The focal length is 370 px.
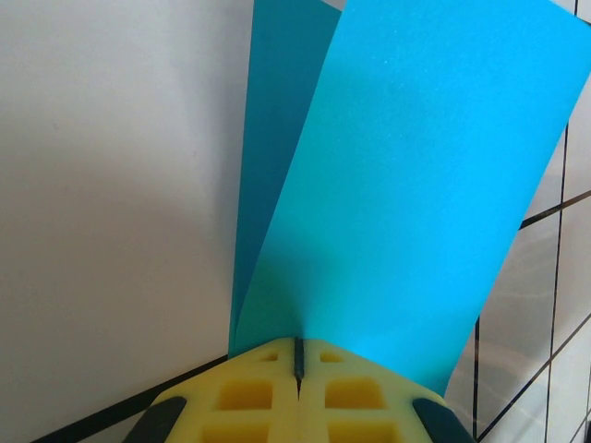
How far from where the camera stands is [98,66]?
0.201ft

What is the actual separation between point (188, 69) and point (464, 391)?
17.0 cm

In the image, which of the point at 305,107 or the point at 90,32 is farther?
the point at 305,107

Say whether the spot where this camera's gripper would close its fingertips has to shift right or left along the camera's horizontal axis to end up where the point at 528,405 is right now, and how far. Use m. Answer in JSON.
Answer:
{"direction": "right", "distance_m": 0.140}

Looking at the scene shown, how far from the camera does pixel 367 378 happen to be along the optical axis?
7.0 centimetres

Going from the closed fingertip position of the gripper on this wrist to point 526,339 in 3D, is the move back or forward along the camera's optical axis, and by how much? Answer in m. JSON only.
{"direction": "forward", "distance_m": 0.109}

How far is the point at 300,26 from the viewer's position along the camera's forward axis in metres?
0.08

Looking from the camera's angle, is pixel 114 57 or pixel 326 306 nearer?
pixel 114 57

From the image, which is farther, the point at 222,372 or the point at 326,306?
the point at 326,306

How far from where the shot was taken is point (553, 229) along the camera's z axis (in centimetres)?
20.9

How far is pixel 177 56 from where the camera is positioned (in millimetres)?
69

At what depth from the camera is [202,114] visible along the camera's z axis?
74mm

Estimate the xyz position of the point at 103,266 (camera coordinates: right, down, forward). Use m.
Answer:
(-0.034, 0.008, 0.066)

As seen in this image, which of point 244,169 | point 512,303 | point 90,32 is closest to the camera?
point 90,32

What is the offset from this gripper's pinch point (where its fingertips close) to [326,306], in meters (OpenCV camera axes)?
(0.007, -0.012, 0.002)

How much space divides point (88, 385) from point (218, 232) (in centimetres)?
3.7

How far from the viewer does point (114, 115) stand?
0.06 metres

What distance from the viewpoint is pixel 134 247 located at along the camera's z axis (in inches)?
2.69

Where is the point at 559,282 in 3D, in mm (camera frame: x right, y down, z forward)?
(167, 37, 227)

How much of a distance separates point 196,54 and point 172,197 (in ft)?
0.09

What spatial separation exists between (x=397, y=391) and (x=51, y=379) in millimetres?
61

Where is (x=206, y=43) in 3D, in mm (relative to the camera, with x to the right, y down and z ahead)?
(-17, -36, 72)

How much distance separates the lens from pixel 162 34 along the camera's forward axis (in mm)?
67

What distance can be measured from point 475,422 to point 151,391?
164mm

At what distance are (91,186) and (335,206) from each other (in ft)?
0.18

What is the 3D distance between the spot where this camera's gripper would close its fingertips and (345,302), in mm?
19

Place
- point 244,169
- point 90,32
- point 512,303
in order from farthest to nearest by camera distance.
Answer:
point 512,303
point 244,169
point 90,32
